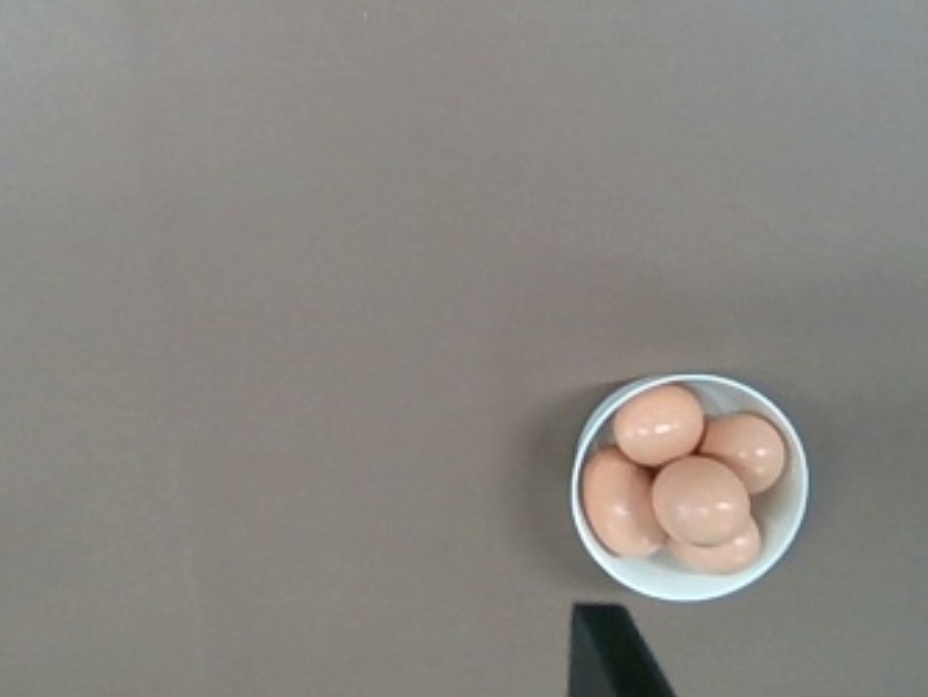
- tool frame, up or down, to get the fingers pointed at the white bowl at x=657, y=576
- It's down.
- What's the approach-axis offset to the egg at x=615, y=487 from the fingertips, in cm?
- About 36.4cm along the axis.
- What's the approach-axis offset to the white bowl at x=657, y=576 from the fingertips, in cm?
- About 36.0cm along the axis.
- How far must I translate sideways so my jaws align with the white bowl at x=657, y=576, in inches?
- From here, 7.0in to the right.
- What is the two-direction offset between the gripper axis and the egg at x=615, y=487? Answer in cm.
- It's 15.5cm to the right and 11.0cm down in the gripper's frame.
